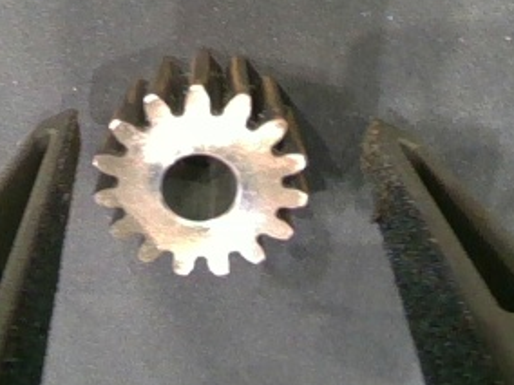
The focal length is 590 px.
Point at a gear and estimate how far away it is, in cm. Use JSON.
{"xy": [205, 199], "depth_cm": 12.7}
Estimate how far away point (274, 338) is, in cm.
16.6
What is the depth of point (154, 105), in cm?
10.9
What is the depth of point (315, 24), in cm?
12.6
